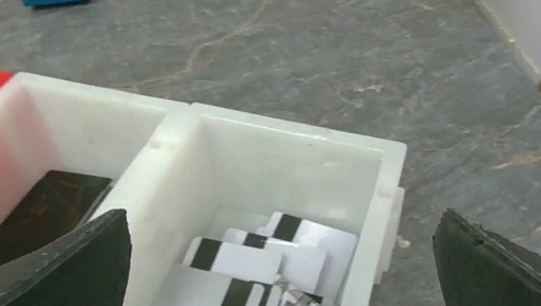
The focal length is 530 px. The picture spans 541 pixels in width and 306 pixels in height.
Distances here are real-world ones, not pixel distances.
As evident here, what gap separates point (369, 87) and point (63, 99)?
23.1cm

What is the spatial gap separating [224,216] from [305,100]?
0.13m

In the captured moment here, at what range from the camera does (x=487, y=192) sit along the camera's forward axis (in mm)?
339

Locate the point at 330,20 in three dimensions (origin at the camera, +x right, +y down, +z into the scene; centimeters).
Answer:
(5.7, -12.6, 49.9)

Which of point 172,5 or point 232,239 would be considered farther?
point 172,5

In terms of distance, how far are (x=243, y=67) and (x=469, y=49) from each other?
0.20 m

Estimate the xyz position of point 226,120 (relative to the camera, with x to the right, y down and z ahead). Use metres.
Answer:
(-0.024, -0.018, 0.284)

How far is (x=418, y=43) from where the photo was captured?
46.2cm

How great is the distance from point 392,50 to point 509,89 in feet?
0.34

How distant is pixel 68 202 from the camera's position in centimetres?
32.9

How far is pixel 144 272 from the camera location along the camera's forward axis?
0.848ft

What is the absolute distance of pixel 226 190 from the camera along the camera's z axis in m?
0.33

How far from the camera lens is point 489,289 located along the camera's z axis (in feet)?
0.35

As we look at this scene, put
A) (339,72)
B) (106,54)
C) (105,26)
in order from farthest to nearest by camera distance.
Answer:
1. (105,26)
2. (106,54)
3. (339,72)

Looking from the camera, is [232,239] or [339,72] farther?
[339,72]

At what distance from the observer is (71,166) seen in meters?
0.36

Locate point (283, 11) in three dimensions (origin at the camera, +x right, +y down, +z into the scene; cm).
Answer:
(1.3, -13.7, 51.3)

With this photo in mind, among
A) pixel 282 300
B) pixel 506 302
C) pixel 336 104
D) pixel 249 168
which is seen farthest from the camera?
pixel 336 104

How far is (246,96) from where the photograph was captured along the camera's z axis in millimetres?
424

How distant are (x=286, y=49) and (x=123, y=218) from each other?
348 mm

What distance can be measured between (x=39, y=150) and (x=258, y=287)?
0.17m

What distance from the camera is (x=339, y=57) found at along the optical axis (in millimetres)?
454
